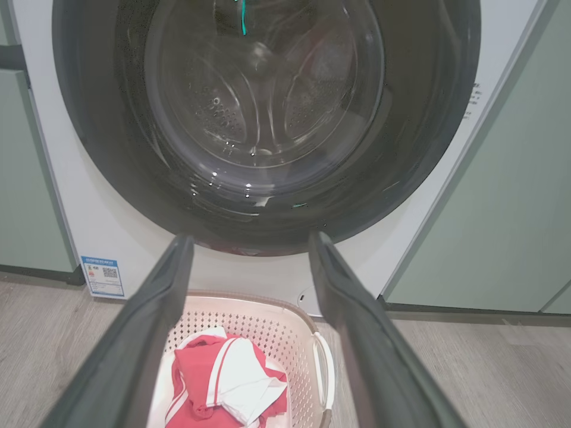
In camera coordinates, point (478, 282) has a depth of 667 mm.
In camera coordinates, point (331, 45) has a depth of 381 mm.
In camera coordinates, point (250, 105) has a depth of 434 mm.
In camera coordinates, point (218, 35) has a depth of 375 mm.
